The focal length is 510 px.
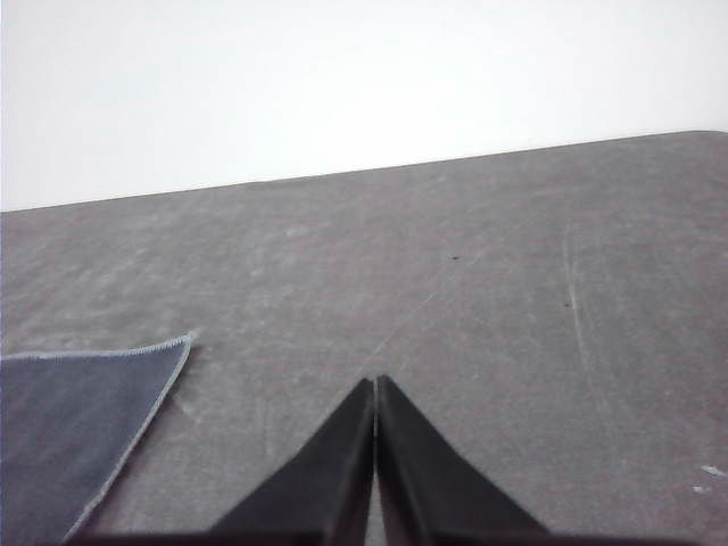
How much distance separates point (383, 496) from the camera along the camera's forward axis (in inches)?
4.17

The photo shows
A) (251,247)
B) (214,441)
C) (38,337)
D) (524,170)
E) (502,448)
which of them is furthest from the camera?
(524,170)

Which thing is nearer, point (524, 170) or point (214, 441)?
point (214, 441)

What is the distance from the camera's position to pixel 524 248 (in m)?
0.461

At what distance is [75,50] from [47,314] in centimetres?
38.4

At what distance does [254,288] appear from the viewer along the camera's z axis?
0.463 meters

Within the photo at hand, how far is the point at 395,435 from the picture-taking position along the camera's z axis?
0.095 m

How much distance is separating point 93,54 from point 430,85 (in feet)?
1.426

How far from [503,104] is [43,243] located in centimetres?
60.4

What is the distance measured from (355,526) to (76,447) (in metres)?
0.293

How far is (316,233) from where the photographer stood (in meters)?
0.552

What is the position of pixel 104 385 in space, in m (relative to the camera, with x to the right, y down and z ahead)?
(-0.190, 0.080, 0.365)

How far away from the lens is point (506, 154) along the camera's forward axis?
0.706 m

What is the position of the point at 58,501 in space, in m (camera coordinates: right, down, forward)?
(-0.170, 0.124, 0.278)

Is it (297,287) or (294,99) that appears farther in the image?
(294,99)

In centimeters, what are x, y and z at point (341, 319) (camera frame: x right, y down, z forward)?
(-2.5, 3.7, 40.1)

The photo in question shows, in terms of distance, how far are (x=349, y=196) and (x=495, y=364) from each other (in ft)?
1.191

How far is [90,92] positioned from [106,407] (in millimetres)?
519

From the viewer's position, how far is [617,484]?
246 mm

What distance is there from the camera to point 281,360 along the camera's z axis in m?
0.365

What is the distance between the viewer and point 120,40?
2.143ft

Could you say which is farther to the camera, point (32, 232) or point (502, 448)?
point (32, 232)

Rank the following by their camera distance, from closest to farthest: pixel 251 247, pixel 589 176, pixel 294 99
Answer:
pixel 251 247
pixel 589 176
pixel 294 99
